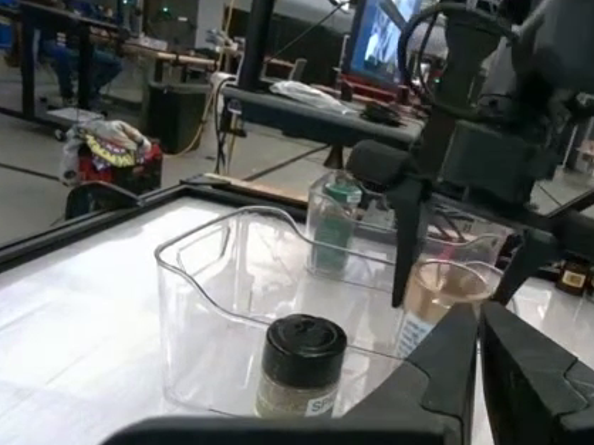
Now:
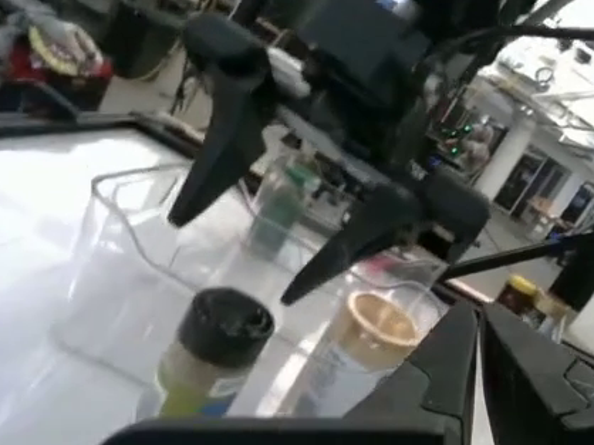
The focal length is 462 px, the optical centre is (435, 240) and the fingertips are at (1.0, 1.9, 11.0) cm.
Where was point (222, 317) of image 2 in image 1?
[297, 343]
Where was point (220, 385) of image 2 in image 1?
[313, 405]
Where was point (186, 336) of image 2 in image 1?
[269, 367]
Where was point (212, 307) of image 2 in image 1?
[285, 336]
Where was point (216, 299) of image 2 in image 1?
[288, 327]
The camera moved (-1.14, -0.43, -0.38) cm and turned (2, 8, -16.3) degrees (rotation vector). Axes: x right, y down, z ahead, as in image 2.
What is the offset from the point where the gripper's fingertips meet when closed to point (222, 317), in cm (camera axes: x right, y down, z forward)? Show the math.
In image 1: (297, 343)
Lens distortion: small
Corrected for the turn = (297, 343) rotated by (-2, -8, 16.3) degrees = (195, 311)
Parallax in x = 195 - 222 = -27 px
Pixels from centre = 195 - 435 = -240 px
Depth = (focal length · move right - pixels from centre · move ahead) / parallax = (462 · (-1.14) - (-240) · (-0.38)) / (-27) = (-526.68 - 91.2) / (-27) = -617.88 / (-27) = 22.9 cm
Right of the camera ≈ -10.7 cm
Down from the camera ≈ 3.9 cm
Offset = (right, down, depth) - fingertips = (-10.7, 3.9, 22.9) - (1.0, 1.9, 11.0) = (-11.7, 2.0, 11.9) cm
Between the fingers? no
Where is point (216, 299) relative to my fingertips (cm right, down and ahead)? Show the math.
In image 1: (288, 327)
Lens distortion: small
Corrected for the turn = (288, 327) rotated by (-2, -8, 16.3) degrees = (190, 292)
Parallax in x = 190 - 216 = -26 px
Pixels from centre = 190 - 435 = -245 px
Depth = (focal length · move right - pixels from centre · move ahead) / parallax = (462 · (-1.14) - (-245) · (-0.38)) / (-26) = (-526.68 - 93.1) / (-26) = -619.78 / (-26) = 23.8 cm
Right of the camera = (x - centre x) · depth / focal length = (216 - 435) · 23.8 / 462 = -11.3 cm
Down from the camera = (y - centre y) · depth / focal length = (299 - 240) · 23.8 / 462 = 3.0 cm
Offset = (right, down, depth) - fingertips = (-11.3, 3.0, 23.8) - (1.0, 1.9, 11.0) = (-12.3, 1.1, 12.8) cm
Between the fingers? no
